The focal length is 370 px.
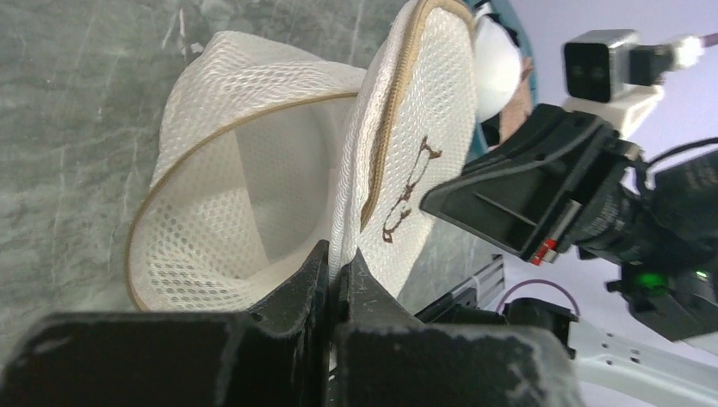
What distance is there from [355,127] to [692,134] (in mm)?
691

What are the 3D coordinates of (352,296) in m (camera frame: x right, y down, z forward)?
(-0.002, 0.022, 0.089)

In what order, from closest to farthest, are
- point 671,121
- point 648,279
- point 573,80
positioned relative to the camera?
point 573,80
point 648,279
point 671,121

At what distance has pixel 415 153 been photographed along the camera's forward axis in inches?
6.73

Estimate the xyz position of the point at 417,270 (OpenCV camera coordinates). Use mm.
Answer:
(72, 83, 463)

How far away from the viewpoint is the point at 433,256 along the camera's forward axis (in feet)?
1.657

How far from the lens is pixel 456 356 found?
0.032 metres

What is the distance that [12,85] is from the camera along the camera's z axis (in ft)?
0.525

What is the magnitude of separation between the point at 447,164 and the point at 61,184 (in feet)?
0.645

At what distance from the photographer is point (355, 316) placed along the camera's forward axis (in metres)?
0.077

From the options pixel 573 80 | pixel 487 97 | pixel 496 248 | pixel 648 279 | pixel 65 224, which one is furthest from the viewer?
pixel 496 248

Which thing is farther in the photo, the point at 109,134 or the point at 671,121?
the point at 671,121

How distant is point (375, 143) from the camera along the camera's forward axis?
4.90 inches

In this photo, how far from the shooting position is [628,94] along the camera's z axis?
0.812 ft

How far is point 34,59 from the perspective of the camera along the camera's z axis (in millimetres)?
167

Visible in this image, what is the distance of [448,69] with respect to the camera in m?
0.168

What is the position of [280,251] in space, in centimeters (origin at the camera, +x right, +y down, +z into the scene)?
(-5.2, 3.2, 24.7)

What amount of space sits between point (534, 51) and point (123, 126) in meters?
0.717

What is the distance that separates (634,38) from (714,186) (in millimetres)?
108

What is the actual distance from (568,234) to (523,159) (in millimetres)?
57

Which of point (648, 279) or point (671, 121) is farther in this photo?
point (671, 121)

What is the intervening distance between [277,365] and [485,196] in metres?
0.216

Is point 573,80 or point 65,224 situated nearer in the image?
point 65,224
